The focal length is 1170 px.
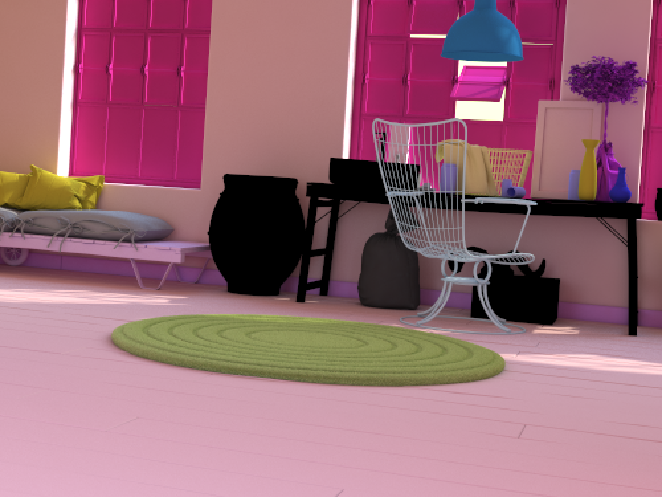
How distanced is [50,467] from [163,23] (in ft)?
21.0

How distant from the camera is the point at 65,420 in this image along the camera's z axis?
148 inches

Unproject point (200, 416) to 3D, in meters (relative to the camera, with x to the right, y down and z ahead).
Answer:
(-0.45, 0.57, 4.01)

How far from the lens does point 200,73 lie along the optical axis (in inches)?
357

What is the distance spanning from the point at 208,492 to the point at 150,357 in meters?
2.12

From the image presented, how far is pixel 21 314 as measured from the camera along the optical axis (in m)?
6.30

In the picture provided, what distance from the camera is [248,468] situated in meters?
3.36

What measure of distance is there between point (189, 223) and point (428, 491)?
19.1ft

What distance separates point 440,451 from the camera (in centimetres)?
379

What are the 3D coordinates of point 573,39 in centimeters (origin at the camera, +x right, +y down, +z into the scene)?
(165, -143, 813)

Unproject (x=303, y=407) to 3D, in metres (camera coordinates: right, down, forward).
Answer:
(-0.10, 0.58, 4.32)

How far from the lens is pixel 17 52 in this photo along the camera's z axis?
30.3 ft

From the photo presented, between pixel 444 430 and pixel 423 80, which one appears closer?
pixel 444 430

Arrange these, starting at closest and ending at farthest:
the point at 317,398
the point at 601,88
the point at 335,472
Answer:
the point at 335,472
the point at 317,398
the point at 601,88

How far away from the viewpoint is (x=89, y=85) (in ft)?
30.5

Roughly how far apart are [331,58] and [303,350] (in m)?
3.67

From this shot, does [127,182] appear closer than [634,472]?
No

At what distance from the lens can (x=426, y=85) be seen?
8610 millimetres

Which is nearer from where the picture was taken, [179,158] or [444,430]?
[444,430]

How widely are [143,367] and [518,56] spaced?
3.68m

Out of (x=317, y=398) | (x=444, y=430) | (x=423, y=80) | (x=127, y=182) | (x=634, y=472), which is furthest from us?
(x=127, y=182)

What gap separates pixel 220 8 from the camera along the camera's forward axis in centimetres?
877

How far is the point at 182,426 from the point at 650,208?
5.23 metres
